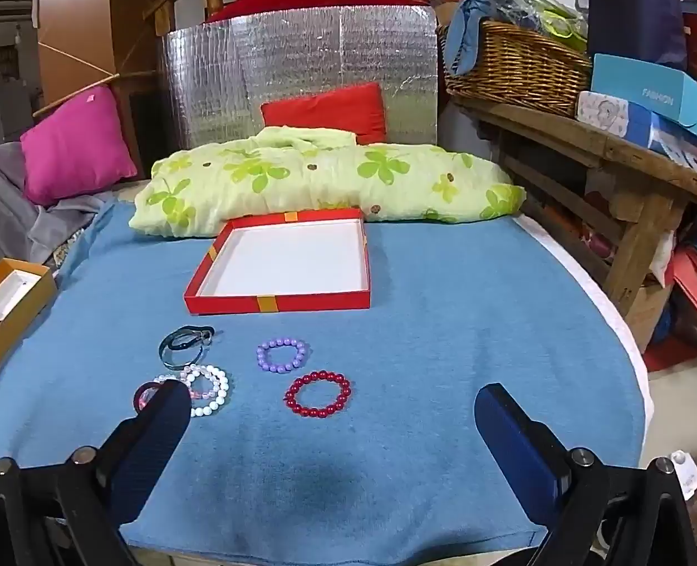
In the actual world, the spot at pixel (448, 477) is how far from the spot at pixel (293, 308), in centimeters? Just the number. 28.9
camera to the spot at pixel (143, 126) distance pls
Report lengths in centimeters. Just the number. 98.3
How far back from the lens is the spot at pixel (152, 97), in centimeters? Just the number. 98.7
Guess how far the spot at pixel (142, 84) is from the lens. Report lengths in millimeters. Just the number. 914
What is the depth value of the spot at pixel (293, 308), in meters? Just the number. 0.456
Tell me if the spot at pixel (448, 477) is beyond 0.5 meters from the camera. no
